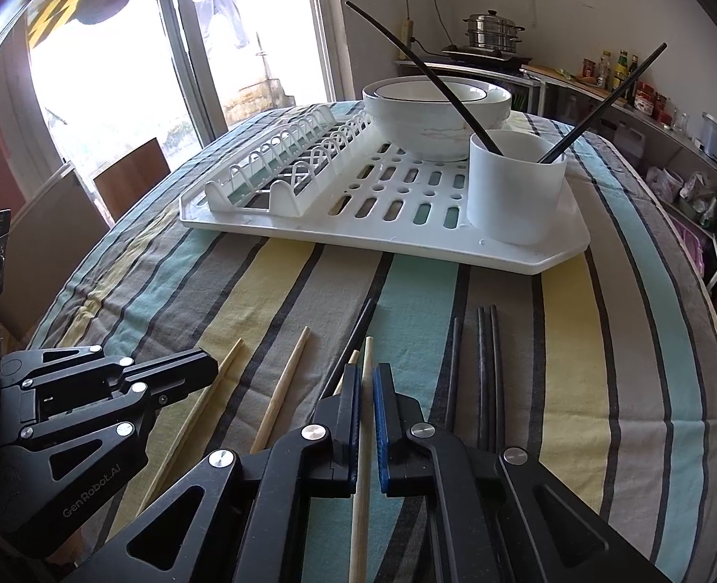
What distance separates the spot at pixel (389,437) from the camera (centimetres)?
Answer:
It's 7.6 centimetres away.
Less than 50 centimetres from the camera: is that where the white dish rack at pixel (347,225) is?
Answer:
Yes.
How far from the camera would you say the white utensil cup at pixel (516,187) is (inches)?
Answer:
Approximately 6.0 inches.
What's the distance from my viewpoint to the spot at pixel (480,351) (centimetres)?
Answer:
I'd say 14.7 centimetres.
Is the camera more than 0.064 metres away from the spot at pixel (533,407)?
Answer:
Yes.
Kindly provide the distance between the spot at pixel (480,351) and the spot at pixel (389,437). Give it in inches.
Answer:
About 3.6 inches apart.
